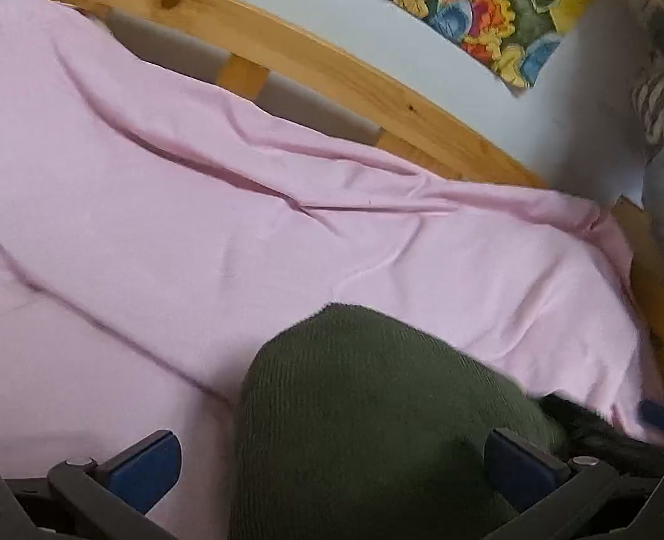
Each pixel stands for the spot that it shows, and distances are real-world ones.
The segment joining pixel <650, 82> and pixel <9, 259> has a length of 719 mm.
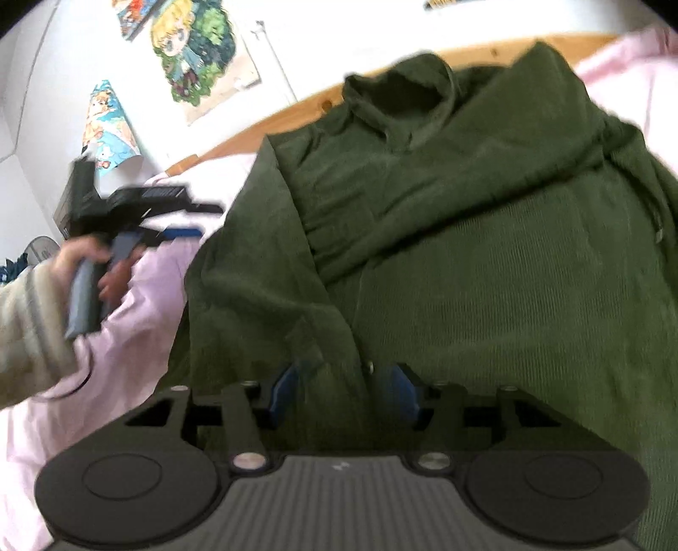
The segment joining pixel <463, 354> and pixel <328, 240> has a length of 185 mm.
